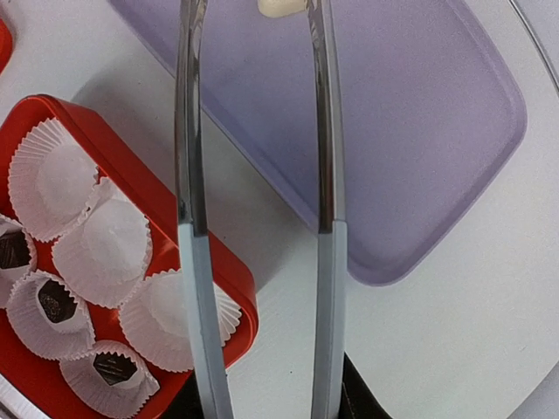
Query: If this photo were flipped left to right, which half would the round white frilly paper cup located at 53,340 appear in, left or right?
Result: right
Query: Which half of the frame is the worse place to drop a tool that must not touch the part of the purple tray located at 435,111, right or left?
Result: right
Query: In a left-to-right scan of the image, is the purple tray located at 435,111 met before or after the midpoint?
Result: after
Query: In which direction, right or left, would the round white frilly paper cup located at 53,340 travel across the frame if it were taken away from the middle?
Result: left
